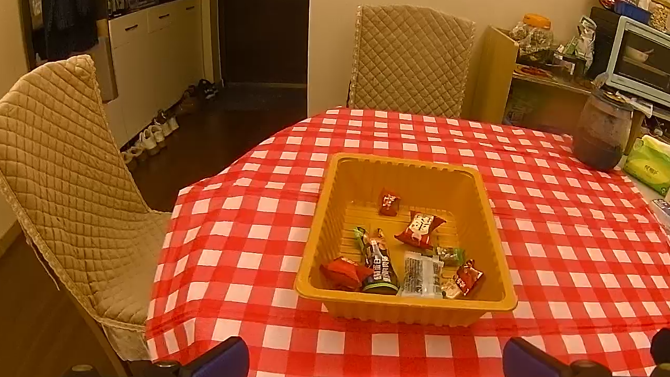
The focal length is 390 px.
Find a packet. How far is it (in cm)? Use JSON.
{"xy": [423, 225], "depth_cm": 50.4}
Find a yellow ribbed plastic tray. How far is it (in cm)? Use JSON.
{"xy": [452, 192], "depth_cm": 57.0}
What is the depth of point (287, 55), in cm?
297.9
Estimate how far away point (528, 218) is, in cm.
59.2
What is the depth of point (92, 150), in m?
0.79
